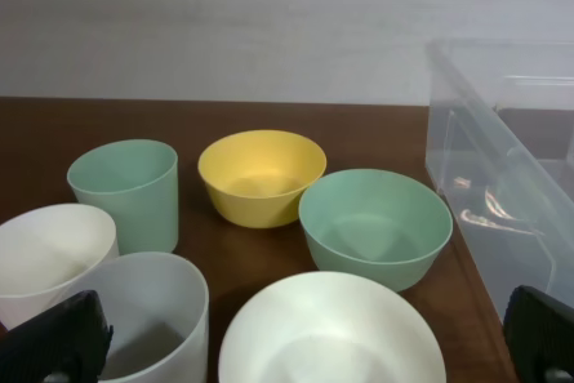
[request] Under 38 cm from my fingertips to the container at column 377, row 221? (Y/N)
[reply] Y
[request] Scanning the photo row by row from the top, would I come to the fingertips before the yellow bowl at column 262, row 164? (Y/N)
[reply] N
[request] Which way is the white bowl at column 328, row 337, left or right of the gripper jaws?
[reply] right
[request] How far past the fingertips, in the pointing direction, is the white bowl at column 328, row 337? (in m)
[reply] 0.126 m
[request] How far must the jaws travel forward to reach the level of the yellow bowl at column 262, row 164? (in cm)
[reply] 33.0 cm
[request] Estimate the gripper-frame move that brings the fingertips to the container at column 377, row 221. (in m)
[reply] 0.061 m right, 0.146 m down, 0.254 m forward
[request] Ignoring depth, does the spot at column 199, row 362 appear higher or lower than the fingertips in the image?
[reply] lower
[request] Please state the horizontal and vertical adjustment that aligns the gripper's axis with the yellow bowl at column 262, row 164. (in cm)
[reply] 5.2 cm left, 12.5 cm down
